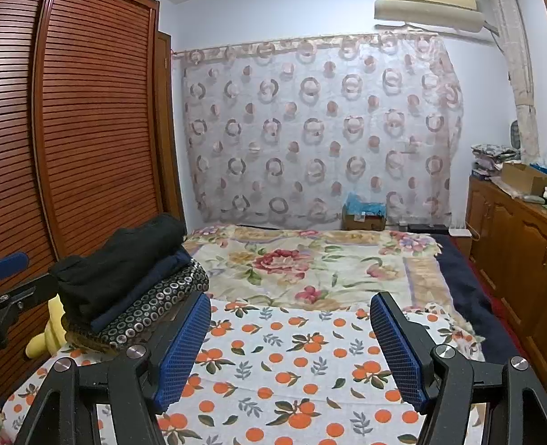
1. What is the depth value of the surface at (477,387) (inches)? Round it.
2
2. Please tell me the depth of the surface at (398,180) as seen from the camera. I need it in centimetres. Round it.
186
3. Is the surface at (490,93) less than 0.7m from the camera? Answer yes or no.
No.
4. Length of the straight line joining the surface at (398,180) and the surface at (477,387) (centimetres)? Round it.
201
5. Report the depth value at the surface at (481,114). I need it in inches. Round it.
61
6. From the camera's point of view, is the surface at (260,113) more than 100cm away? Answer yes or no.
Yes.
